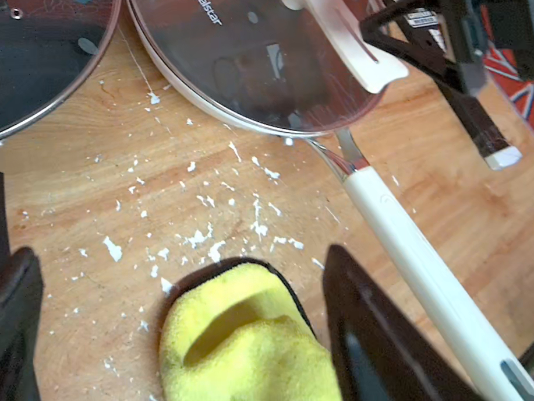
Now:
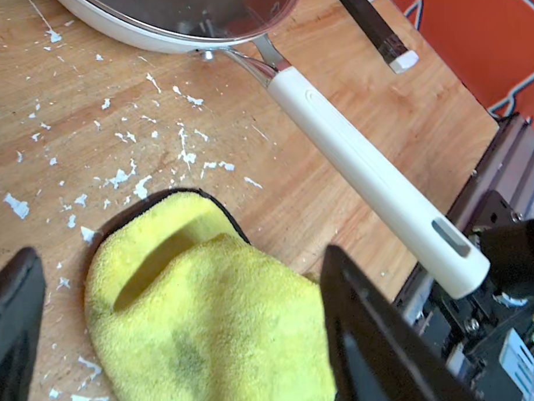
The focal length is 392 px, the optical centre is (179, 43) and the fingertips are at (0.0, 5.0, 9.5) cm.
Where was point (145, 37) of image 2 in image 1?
[234, 121]
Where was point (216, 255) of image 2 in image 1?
[278, 336]
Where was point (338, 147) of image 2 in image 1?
[406, 258]
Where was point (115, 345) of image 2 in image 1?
[182, 395]
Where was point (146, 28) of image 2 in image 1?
[235, 116]
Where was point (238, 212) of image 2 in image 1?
[302, 292]
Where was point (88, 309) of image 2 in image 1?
[162, 357]
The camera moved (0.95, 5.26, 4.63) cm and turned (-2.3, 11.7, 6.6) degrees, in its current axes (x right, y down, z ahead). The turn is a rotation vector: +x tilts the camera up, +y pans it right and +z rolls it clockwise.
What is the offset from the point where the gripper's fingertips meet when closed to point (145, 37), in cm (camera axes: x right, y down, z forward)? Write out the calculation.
Match in image 1: (234, 121)
Lens distortion: small, but non-square pixels can throw off triangulation
Estimated depth ≈ 31.0 cm
Right of the camera = (x - centre x) * depth / focal length = (145 - 179) * 31.0 / 392 = -2.7 cm
Down from the camera = (y - centre y) * depth / focal length = (37 - 43) * 31.0 / 392 = -0.5 cm
From the fingertips = (right, down, depth) - fingertips = (-2.7, -0.5, 31.0) - (0.0, 5.0, 9.5) = (-2.7, -5.5, 21.5) cm
Is that point where the fingertips would close? no
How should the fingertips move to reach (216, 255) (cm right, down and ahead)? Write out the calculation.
Match in image 1: (278, 336)
Lens distortion: small, but non-square pixels can throw off triangulation
Estimated depth ≈ 27.2 cm
Right of the camera ≈ 2.6 cm
Down from the camera ≈ 13.8 cm
From the fingertips = (right, down, depth) - fingertips = (2.6, 13.8, 27.2) - (0.0, 5.0, 9.5) = (2.6, 8.8, 17.7) cm
Is that point where the fingertips would close? no
